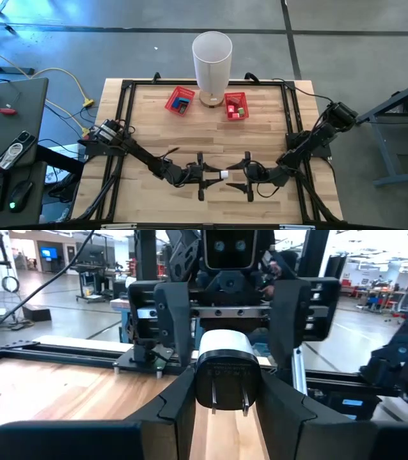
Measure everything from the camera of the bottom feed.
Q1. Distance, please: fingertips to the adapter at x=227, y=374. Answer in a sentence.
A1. The distance from the fingertips to the adapter at x=227, y=374 is 18 mm.

